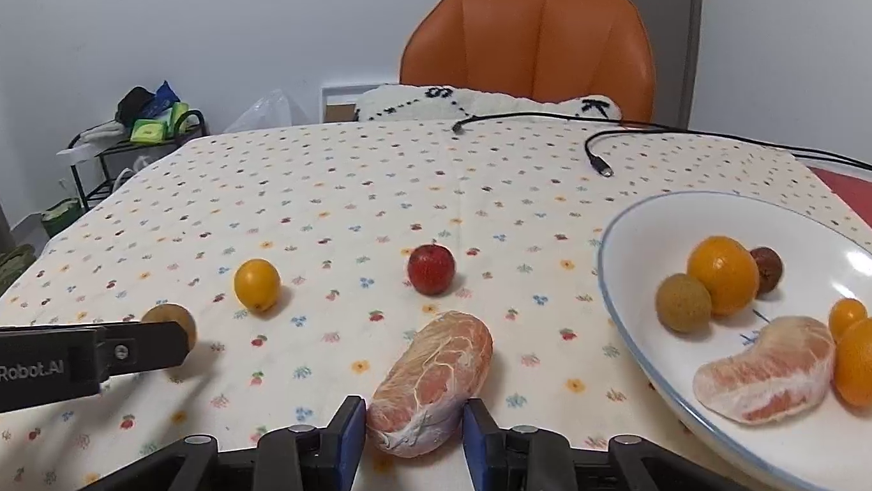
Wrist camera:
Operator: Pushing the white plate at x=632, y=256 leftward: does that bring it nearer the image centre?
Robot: Yes
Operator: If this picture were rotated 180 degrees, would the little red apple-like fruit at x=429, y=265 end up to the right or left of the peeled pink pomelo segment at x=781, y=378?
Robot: Right
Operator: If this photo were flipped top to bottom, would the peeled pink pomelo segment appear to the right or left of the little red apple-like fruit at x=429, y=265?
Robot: Right
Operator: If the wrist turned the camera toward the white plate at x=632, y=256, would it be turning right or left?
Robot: Right
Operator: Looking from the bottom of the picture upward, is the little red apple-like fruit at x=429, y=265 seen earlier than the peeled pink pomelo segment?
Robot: No
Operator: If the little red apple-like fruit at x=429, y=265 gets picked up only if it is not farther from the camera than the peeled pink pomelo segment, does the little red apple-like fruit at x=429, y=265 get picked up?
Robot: No
